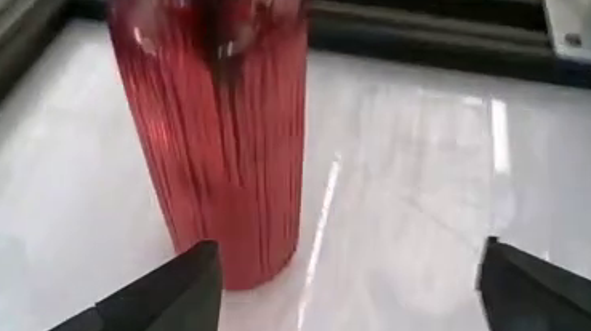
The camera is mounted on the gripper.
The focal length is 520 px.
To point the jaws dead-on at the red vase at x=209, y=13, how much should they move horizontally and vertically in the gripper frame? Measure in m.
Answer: The gripper should go 0.033 m to the left and 0.049 m up.
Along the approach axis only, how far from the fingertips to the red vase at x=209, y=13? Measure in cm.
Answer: 2.9 cm forward.
